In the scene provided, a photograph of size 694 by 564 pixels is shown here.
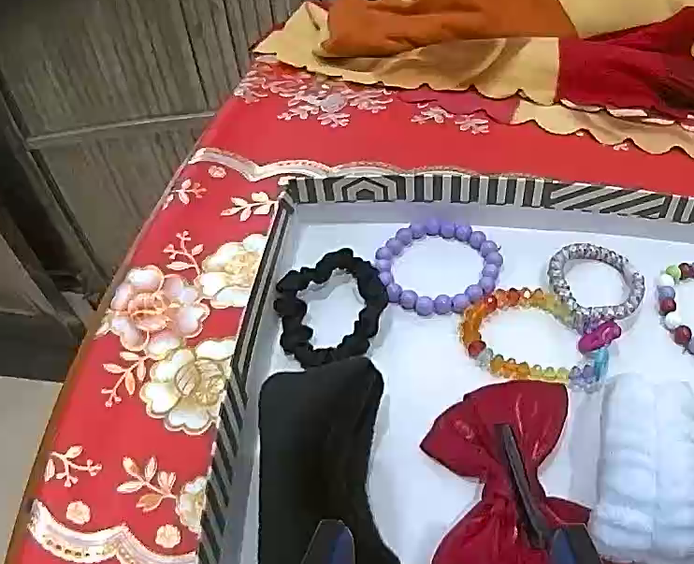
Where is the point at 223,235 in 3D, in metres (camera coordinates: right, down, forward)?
(-0.078, -0.031, 0.360)

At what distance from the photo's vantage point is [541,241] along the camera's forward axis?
0.32 meters

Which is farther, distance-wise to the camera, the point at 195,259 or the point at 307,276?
the point at 195,259

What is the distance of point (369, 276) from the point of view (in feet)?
0.99

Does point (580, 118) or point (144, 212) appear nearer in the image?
point (580, 118)

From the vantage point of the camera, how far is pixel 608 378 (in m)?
0.26

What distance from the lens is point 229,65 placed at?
0.81 meters

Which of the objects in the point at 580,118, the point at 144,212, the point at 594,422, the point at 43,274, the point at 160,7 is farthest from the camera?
the point at 43,274

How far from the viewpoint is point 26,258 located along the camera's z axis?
1.14 meters

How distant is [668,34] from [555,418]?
394 mm

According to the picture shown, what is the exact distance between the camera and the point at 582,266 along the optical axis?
307 mm

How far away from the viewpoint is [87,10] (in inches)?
29.89

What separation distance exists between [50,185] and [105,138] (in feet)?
0.69

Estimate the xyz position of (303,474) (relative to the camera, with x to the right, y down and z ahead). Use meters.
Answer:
(-0.018, 0.071, 0.208)

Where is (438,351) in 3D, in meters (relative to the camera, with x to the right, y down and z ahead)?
(0.045, 0.034, 0.281)

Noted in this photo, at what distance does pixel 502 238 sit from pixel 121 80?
2.528 feet

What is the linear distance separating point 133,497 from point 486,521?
16.6cm

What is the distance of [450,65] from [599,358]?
28.7cm

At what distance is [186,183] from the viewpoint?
379 mm

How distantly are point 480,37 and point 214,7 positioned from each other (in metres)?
0.45

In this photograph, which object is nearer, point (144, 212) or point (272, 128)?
point (272, 128)

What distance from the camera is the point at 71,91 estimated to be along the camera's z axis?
2.898ft

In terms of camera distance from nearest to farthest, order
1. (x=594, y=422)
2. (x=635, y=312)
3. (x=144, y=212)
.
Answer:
(x=594, y=422), (x=635, y=312), (x=144, y=212)
